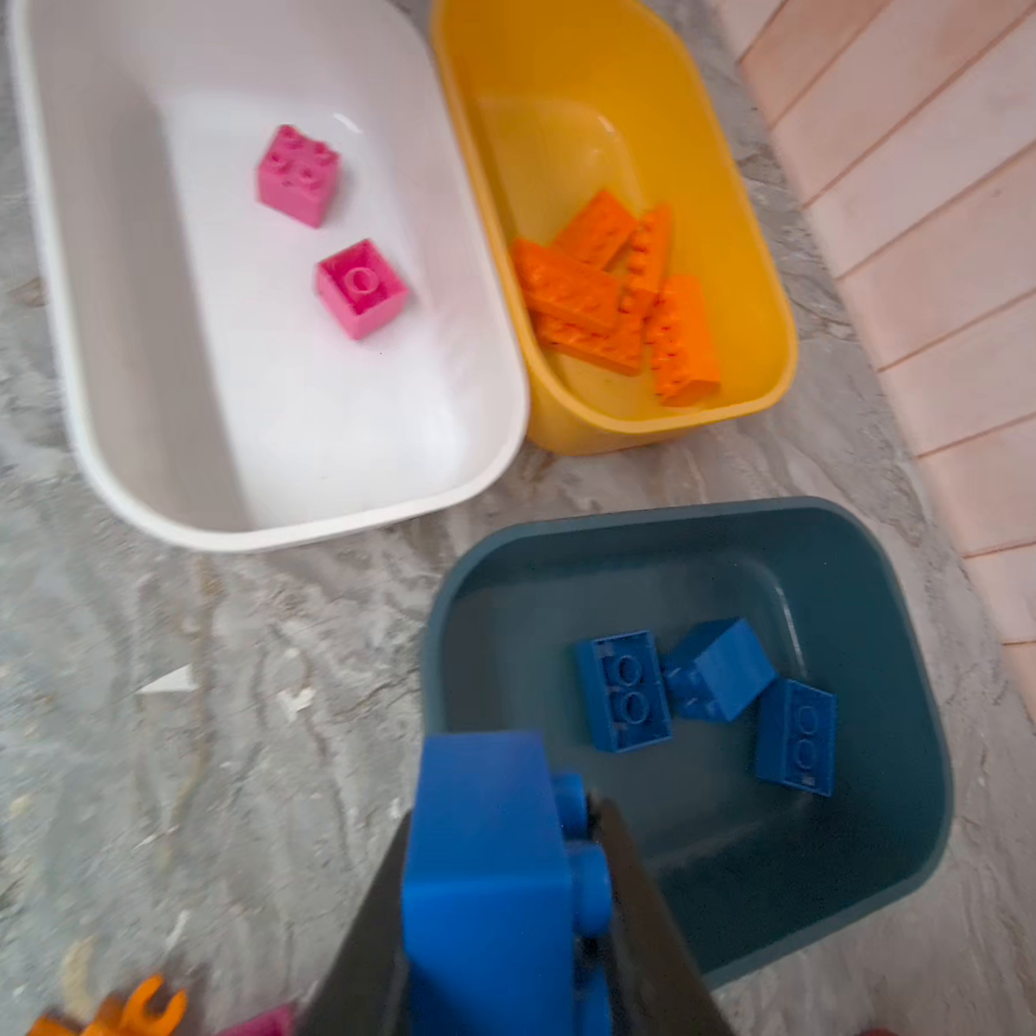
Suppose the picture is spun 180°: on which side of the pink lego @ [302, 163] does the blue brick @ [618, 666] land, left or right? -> left
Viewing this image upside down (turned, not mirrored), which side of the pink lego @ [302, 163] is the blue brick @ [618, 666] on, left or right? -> left
